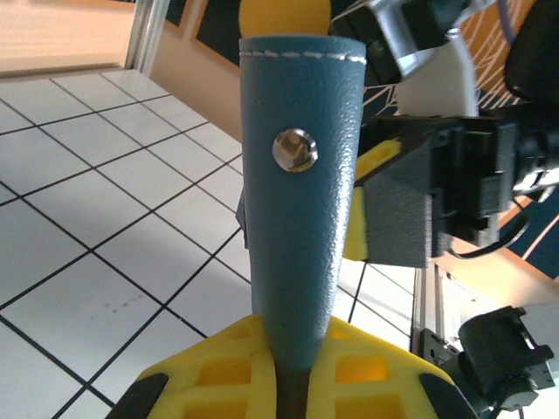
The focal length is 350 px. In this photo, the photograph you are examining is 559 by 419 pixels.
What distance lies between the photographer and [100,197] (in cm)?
42.7

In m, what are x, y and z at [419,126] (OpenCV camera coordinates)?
(0.066, -0.040, 0.160)

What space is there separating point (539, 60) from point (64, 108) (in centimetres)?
57.6

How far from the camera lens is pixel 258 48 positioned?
4.8 cm

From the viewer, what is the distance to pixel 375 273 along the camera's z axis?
0.586m

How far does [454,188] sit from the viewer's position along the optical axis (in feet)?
0.526

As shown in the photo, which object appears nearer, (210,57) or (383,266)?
(383,266)

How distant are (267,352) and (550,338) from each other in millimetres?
400

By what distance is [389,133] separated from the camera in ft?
0.627

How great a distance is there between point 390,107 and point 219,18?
0.373 meters

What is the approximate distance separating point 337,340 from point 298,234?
0.035m

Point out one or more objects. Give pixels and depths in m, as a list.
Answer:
- teal leather card holder [301, 201]: 0.053 m

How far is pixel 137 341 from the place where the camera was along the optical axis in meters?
0.323

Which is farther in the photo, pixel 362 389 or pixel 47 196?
pixel 47 196

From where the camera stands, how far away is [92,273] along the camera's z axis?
1.152 feet

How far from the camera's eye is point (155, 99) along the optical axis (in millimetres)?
664

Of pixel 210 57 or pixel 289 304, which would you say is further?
pixel 210 57

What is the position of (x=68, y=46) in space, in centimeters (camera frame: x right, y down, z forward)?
(-36.6, -28.9, 59.8)
